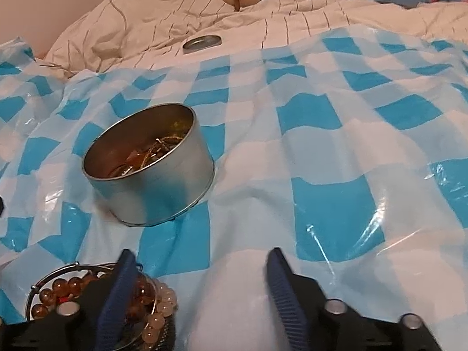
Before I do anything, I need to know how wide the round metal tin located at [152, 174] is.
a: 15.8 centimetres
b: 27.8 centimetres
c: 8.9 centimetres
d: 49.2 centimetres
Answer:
c
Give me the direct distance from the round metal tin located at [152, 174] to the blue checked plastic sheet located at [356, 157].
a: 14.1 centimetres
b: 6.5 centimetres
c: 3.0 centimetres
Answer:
a
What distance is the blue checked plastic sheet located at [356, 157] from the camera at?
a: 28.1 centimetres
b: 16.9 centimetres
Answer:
b
